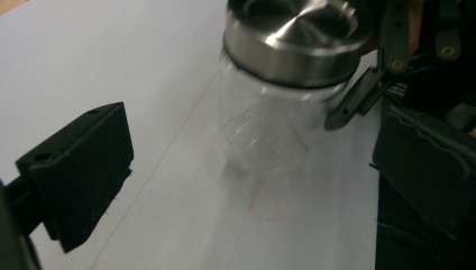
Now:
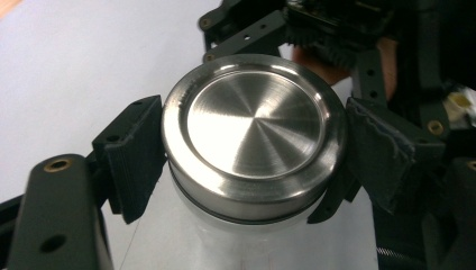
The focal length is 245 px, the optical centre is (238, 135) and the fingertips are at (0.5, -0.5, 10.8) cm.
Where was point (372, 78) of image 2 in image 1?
[398, 29]
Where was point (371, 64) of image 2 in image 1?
[399, 17]
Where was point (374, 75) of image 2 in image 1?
[400, 26]
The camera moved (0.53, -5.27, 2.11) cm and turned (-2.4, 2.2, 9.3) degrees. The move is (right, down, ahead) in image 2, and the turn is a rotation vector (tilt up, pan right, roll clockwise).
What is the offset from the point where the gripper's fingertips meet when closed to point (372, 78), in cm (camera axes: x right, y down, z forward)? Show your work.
Match in image 1: (398, 29)
Lens distortion: small
With the camera's turn undone = (398, 29) rotated by (2.4, -2.2, -9.3) degrees = (368, -5)
Shift in y = -5 - 78 = -83 px
Pixels from centre = -5 - 135 = -140 px
Depth = (focal length × move down - pixels from centre × move ahead) / shift = (245 × (-5.27) - (-140) × 2.11) / (-83) = (-1291.15 - (-295.4)) / (-83) = -995.75 / (-83) = 12.0 cm
Right of the camera = (x - centre x) × depth / focal length = (372 - 238) × 12.0 / 245 = 6.6 cm
Down from the camera = (y - centre y) × depth / focal length = (78 - 135) × 12.0 / 245 = -2.8 cm
From the fingertips = (right, down, depth) - fingertips = (6.6, -2.8, 12.0) - (0.5, -0.5, 10.8) = (6.1, -2.3, 1.2) cm
Between the fingers? no
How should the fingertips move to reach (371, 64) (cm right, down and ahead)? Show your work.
Match in image 1: (399, 17)
Lens distortion: small
With the camera's turn undone = (399, 17) rotated by (2.4, -2.2, -9.3) degrees = (368, -17)
Shift in y = -17 - 64 = -81 px
Pixels from centre = -17 - 135 = -152 px
Depth = (focal length × move down - pixels from centre × move ahead) / shift = (245 × (-5.27) - (-152) × 2.11) / (-81) = (-1291.15 - (-320.72)) / (-81) = -970.43 / (-81) = 12.0 cm
Right of the camera = (x - centre x) × depth / focal length = (371 - 238) × 12.0 / 245 = 6.5 cm
Down from the camera = (y - centre y) × depth / focal length = (64 - 135) × 12.0 / 245 = -3.5 cm
From the fingertips = (right, down, depth) - fingertips = (6.5, -3.5, 12.0) - (0.5, -0.5, 10.8) = (6.0, -3.0, 1.2) cm
Between the fingers? no
